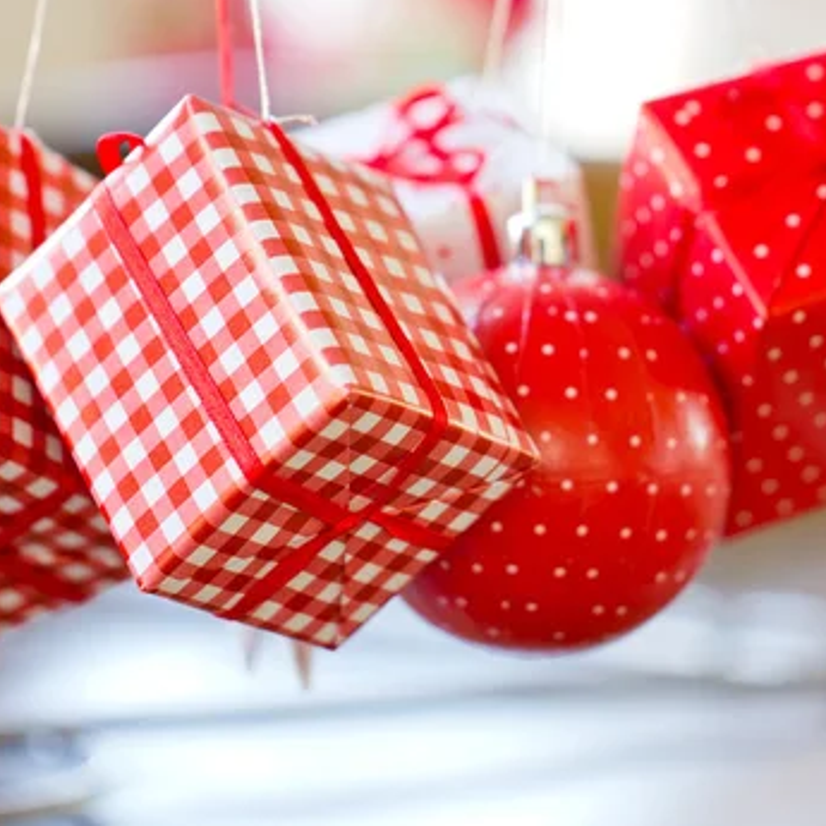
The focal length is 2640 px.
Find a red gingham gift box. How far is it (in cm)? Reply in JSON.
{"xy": [262, 377], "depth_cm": 40.2}
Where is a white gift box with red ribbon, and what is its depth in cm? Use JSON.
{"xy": [458, 168], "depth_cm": 50.2}
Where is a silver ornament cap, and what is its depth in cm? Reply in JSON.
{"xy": [542, 228], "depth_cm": 47.0}
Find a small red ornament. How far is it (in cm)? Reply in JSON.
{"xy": [590, 468], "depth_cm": 44.4}
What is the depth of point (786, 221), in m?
0.47
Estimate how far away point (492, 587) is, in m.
0.45
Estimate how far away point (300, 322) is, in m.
0.40
